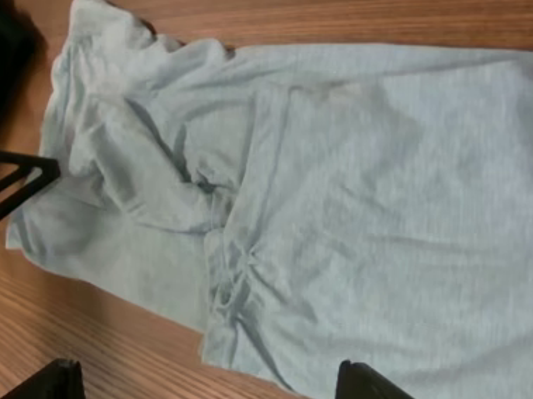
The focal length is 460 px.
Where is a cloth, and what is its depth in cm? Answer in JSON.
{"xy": [364, 203], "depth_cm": 28.6}
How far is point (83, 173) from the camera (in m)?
0.41
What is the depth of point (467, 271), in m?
0.25
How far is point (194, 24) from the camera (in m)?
0.38
